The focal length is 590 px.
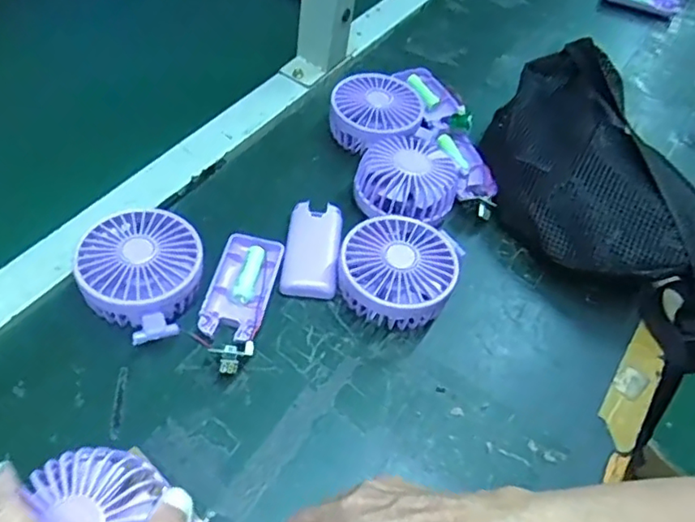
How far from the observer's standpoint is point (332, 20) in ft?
1.964

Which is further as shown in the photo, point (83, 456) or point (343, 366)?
point (343, 366)

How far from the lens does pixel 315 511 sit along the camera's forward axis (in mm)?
314

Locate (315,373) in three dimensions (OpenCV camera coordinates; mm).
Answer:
(-23, 80, 420)

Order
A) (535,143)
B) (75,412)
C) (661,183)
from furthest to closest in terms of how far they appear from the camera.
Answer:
(535,143) > (661,183) > (75,412)

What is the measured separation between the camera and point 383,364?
1.418 ft

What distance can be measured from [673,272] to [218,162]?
1.261 feet

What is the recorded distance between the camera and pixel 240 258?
1.533 ft

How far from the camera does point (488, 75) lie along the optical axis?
2.251 ft

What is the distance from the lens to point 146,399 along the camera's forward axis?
1.286ft

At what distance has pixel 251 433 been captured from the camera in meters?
0.386

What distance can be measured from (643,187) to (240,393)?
0.343 m

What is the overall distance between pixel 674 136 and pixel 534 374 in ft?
1.211

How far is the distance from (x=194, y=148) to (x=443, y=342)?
11.22 inches

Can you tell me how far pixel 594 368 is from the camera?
0.462 metres

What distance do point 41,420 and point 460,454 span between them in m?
0.274

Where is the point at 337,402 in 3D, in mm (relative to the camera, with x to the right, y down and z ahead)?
(-7, 97, 406)

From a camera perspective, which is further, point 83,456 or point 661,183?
point 661,183

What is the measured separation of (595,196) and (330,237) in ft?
0.703

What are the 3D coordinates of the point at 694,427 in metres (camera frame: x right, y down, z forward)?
(0.747, 0.359, 1.305)

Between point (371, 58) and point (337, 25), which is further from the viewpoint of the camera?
point (371, 58)

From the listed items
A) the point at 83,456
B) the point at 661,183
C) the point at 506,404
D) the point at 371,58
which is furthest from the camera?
the point at 371,58

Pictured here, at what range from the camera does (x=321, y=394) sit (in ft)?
1.342
